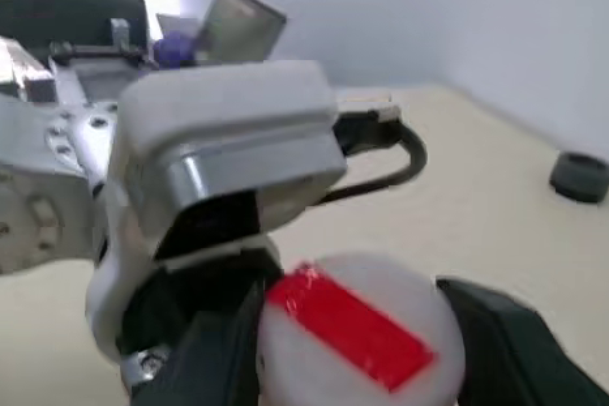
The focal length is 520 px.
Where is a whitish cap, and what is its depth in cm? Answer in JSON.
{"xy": [360, 333], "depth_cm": 8.5}
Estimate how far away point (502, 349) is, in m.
0.072
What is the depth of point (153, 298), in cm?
15.0
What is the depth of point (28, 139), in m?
0.176
